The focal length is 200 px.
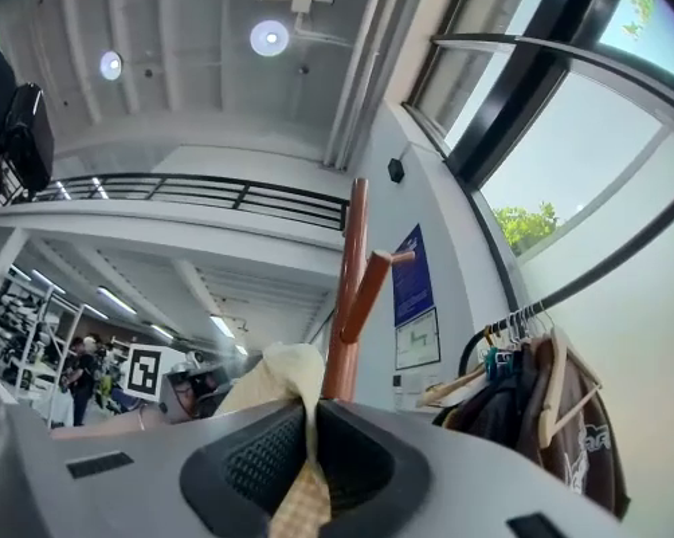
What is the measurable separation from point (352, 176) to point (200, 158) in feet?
8.582

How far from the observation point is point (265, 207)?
7.783 feet

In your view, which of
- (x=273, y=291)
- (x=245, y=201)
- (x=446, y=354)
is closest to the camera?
(x=446, y=354)

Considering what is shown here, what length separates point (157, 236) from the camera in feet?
5.106

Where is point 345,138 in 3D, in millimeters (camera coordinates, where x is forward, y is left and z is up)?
(2972, -168, 2043)

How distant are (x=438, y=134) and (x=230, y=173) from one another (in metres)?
2.765

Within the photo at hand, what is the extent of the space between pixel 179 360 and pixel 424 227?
1.040 metres

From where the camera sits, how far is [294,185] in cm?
288.6

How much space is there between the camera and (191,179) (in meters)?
2.386

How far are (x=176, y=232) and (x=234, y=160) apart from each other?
2007 mm

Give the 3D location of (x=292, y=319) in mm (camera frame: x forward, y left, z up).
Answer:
(3482, 800, -909)

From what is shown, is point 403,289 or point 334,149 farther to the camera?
point 334,149

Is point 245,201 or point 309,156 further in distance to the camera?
point 309,156

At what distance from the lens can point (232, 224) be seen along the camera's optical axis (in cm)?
174.2

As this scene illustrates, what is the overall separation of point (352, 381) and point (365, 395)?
1131 millimetres

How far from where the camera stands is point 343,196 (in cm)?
298.8

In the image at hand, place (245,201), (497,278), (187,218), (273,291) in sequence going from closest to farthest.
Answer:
(497,278) < (187,218) < (245,201) < (273,291)

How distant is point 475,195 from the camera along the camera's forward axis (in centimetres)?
103.6

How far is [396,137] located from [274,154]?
2530mm

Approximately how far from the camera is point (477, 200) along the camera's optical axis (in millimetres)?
1000

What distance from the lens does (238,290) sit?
9.226 feet

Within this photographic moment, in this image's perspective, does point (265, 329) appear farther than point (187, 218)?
Yes

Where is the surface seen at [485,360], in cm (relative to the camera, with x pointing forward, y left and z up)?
(31.9, -28.5, -16.2)
